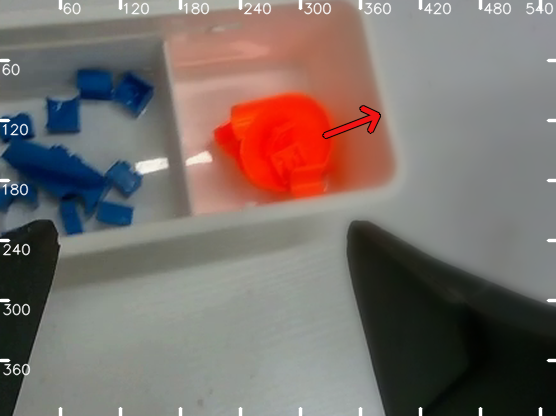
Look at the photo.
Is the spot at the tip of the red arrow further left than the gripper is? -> no
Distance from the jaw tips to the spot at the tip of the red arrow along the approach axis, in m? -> 0.077
